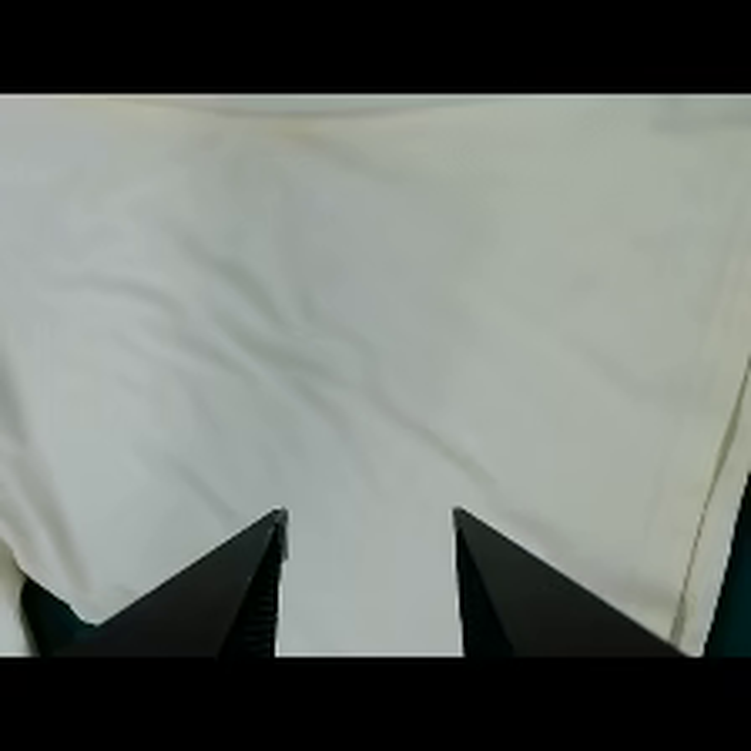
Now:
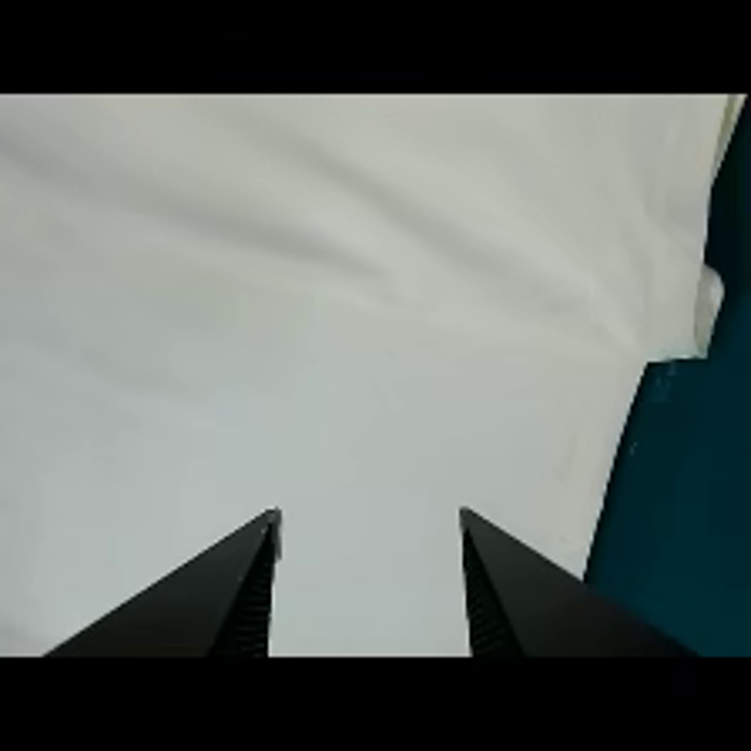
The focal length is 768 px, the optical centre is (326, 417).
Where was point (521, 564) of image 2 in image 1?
on the gripper
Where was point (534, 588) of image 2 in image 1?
on the gripper
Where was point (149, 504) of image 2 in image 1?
[351, 577]
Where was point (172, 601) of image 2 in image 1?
on the gripper
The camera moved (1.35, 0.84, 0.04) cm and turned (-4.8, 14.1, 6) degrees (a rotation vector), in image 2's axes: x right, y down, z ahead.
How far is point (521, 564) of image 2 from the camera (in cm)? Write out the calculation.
Same point in image 1: it moves with the camera, so can't triangulate
Depth by eye ≈ 14.0 cm
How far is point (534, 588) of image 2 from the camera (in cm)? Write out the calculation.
Same point in image 1: it moves with the camera, so can't triangulate
Depth by eye ≈ 13.0 cm
